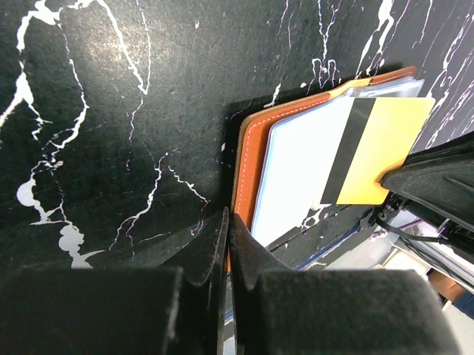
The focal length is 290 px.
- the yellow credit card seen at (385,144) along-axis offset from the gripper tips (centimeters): 5.1
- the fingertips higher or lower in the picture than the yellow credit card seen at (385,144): lower
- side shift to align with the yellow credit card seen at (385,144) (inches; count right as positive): 3.8
